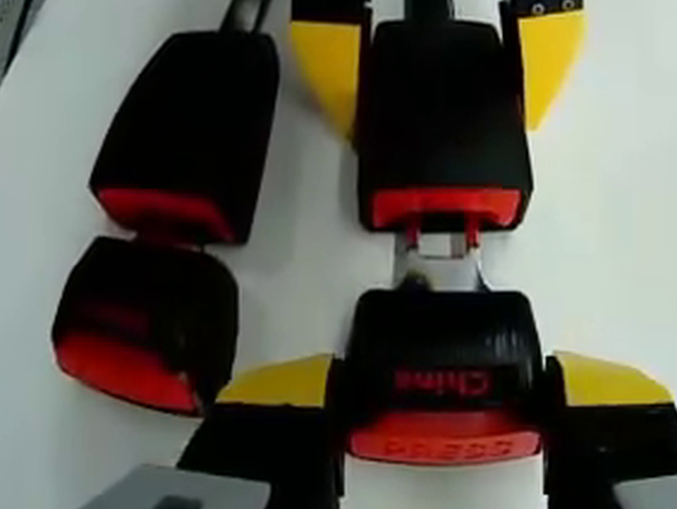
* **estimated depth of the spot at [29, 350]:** 15.7 cm
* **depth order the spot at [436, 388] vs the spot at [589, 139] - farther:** the spot at [589, 139]
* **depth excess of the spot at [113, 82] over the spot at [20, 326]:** 3.6 cm
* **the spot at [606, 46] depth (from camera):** 18.1 cm
